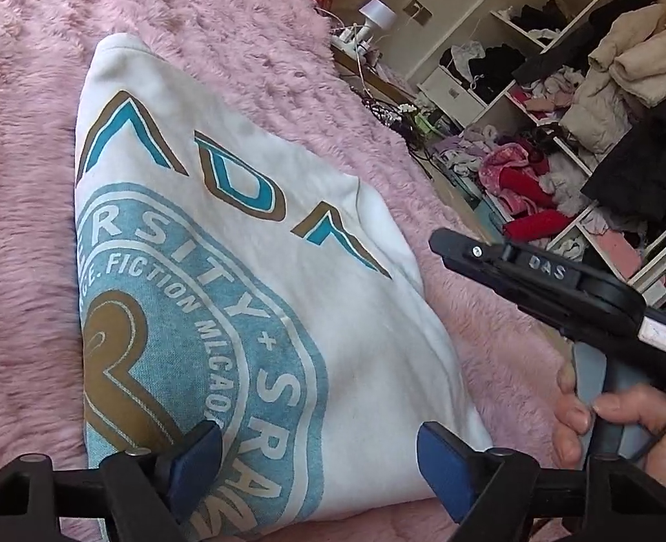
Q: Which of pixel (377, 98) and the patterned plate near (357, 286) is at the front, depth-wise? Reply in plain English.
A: I can't find the patterned plate in this picture.
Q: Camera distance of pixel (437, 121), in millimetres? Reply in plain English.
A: The camera is separated from pixel (437, 121) by 2536 millimetres.
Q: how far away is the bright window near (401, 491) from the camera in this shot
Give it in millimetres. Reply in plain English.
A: I can't answer that: there isn't a bright window in the photo.
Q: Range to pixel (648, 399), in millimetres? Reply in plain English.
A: In camera coordinates, pixel (648, 399) has a depth of 217 millimetres.
